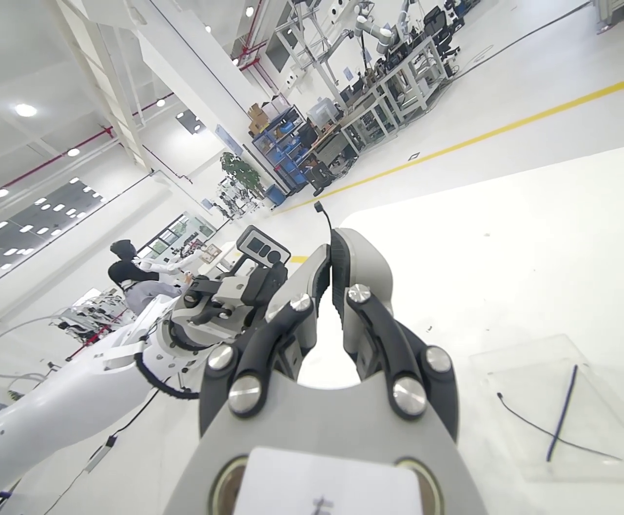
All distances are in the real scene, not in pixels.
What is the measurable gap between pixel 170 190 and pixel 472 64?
24.213 feet

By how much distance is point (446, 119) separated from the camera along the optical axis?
112.56 inches

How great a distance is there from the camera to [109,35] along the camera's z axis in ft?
11.474

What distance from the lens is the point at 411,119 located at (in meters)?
3.798

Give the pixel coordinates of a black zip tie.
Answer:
[319, 207]

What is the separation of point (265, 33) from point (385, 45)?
3745 mm

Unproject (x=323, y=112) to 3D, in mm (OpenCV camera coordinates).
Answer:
(-139, -2465, 4153)

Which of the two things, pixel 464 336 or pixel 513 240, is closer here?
pixel 464 336

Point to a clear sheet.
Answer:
[536,350]

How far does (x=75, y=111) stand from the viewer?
4.438 metres

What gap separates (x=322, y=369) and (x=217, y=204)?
6.570 metres

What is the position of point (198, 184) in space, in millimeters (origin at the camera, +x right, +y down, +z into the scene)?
(-3659, -1575, 6001)

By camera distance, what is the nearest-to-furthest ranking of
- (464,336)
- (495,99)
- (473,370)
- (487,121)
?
(473,370)
(464,336)
(487,121)
(495,99)

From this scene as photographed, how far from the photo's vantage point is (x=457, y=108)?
2868 mm

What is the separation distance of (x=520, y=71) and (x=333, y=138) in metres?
2.701

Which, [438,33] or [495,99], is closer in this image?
[495,99]

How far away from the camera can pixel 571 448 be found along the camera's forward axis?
188 millimetres

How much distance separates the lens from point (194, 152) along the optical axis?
237.44 inches

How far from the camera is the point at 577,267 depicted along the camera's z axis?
27.7 centimetres
